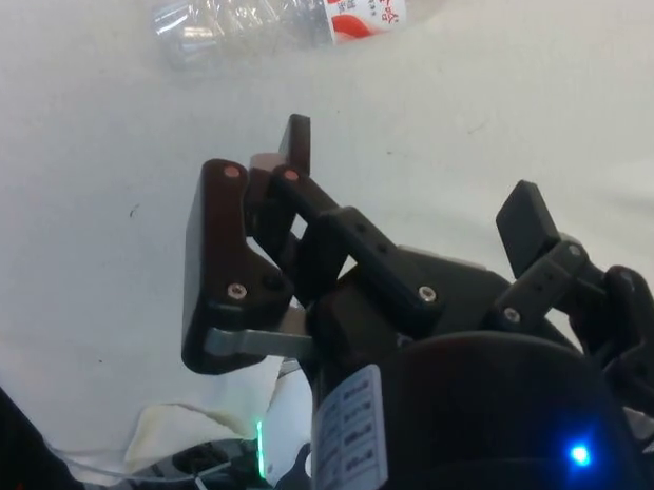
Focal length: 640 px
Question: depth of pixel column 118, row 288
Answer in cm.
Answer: It's 61.6cm away.

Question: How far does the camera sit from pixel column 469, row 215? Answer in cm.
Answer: Roughly 58.7cm from the viewpoint.

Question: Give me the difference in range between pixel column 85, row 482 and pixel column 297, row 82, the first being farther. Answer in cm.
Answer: It's 32.9cm farther away.

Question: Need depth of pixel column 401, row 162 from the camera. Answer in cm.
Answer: It's 54.5cm away.

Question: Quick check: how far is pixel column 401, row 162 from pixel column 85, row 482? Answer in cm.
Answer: They're about 59.2cm apart.

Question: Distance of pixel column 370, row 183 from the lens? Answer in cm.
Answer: Its depth is about 55.7cm.

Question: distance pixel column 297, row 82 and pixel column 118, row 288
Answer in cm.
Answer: They're about 27.2cm apart.

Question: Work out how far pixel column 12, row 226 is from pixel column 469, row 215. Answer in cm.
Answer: Around 40.3cm, point to point.

